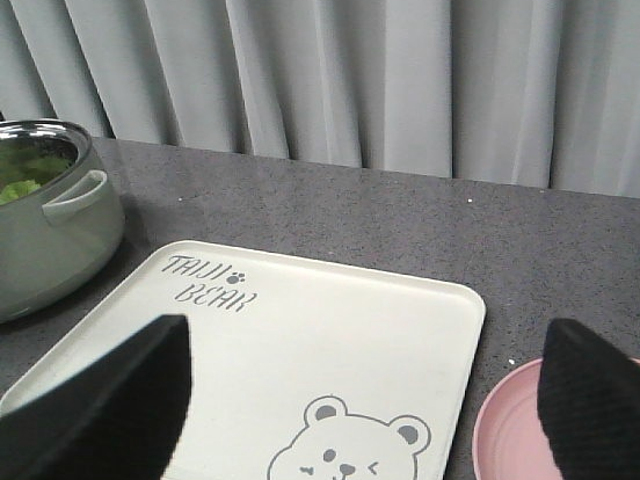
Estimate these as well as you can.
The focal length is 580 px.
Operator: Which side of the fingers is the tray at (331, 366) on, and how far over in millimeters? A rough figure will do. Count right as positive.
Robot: -32
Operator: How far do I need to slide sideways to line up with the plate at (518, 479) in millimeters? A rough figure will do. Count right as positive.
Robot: 106
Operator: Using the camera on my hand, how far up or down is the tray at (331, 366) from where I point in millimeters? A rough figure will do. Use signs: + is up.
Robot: -237
